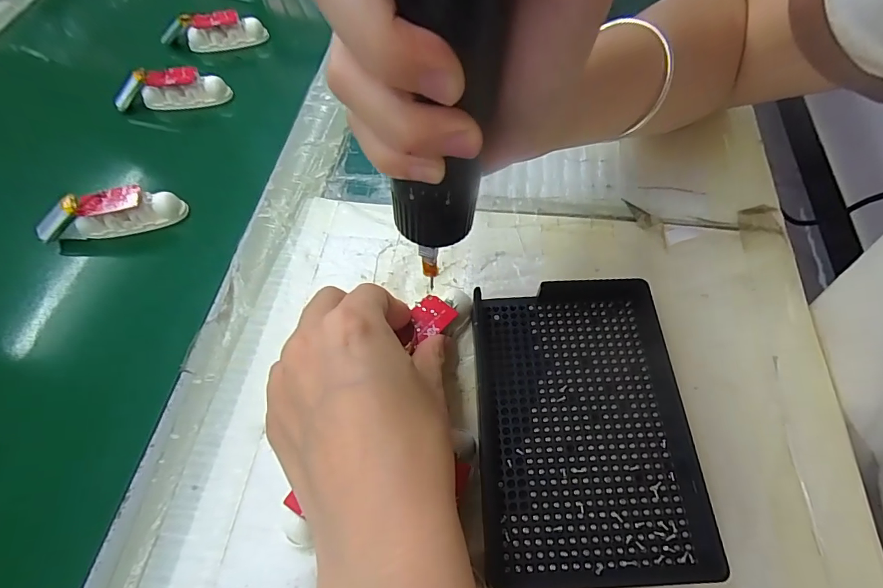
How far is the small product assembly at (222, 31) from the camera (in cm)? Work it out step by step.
Endpoints: (160, 38), (265, 27)
Actual size ≈ 9.2 cm
Size in the image = √((265 - 160)² + (38 - 27)²) = 106 px
Focal length ≈ 430 px
Distance = focal length · actual size / size in the image = 430 · 9.2 / 106 = 37.3 cm
